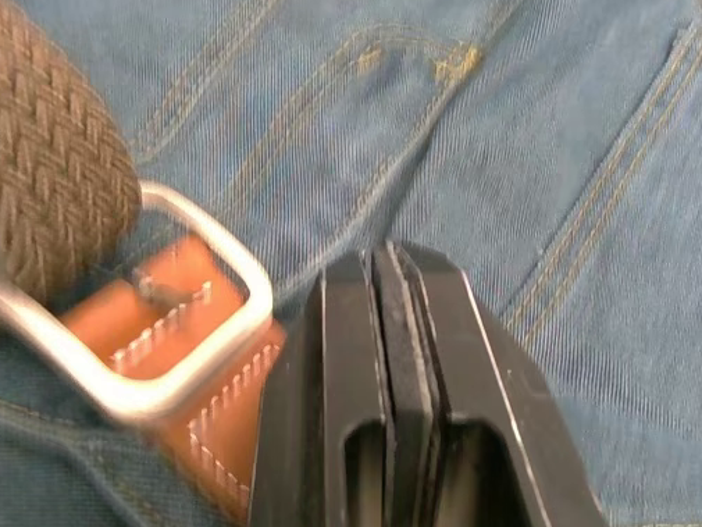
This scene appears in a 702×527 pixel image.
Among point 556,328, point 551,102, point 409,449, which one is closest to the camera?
point 409,449

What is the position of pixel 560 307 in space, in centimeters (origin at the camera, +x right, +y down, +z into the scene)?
(5.3, 1.1, 13.9)

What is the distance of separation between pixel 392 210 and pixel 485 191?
2.8 cm

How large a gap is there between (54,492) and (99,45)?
14.5 centimetres

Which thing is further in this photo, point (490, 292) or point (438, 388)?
point (490, 292)

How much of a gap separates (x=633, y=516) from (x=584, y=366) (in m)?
0.034

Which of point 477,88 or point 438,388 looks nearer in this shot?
point 438,388

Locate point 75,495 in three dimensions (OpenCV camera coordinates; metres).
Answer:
(-0.055, 0.046, 0.105)

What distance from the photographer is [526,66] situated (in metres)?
0.185

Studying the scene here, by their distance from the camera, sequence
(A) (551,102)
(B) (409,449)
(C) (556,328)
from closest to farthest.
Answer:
(B) (409,449) → (C) (556,328) → (A) (551,102)

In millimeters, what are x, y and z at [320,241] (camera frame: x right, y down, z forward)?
(-8, -6, 139)

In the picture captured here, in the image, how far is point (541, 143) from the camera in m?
0.168

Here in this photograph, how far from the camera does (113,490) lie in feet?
0.333

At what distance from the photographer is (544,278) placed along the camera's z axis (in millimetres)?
142

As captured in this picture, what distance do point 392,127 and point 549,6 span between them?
83mm

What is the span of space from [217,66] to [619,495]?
0.167 meters

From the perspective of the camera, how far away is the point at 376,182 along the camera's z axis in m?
0.153

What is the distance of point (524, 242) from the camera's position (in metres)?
0.148

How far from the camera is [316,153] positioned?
15.8 centimetres

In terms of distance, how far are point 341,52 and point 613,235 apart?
4.18 inches

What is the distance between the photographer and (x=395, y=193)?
15.2 cm

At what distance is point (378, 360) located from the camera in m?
0.065

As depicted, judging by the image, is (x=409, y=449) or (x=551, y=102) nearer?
(x=409, y=449)
